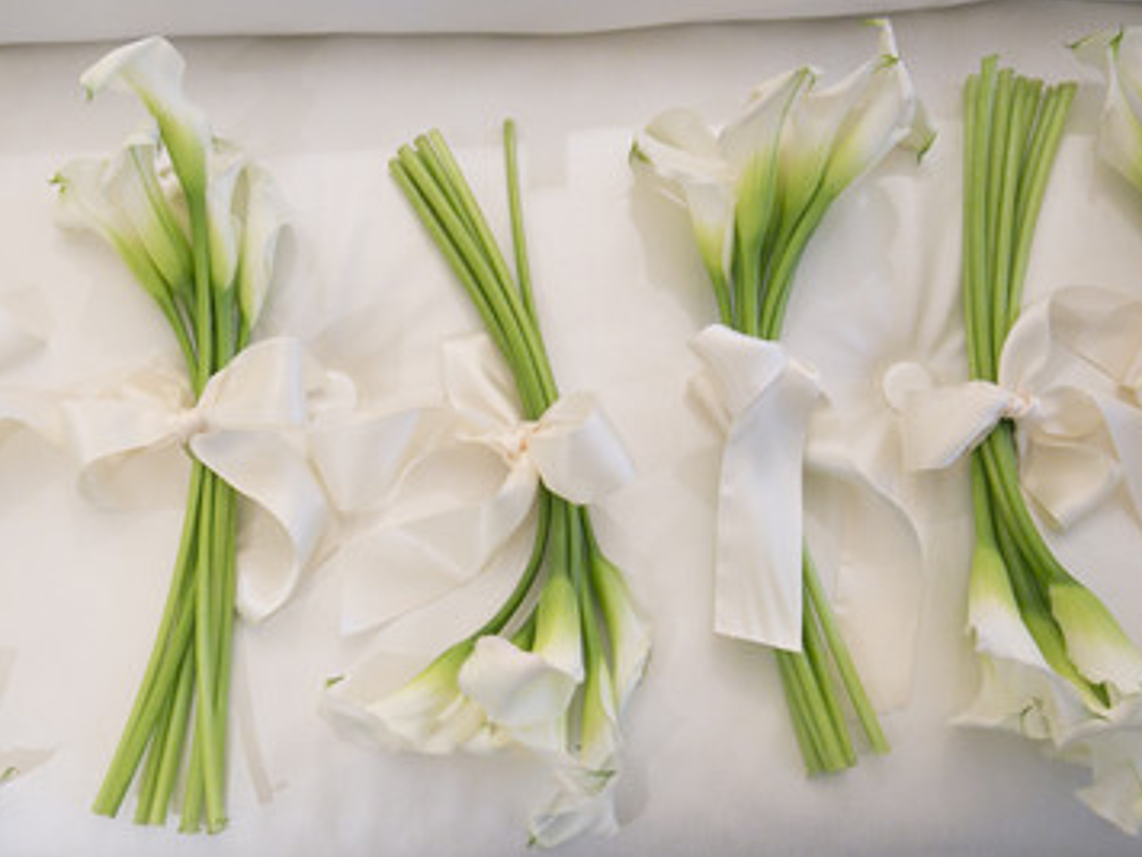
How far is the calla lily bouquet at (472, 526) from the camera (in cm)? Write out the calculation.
Edge pixels: (508, 121), (440, 755)
Actual span ≈ 34.4 cm
Span in pixels = sqrt((508 - 440)^2 + (755 - 121)^2) = 638 px
Focal length ≈ 1340 px
Depth = focal length * actual span / span in pixels = 1340 * 34.4 / 638 = 72.3 cm
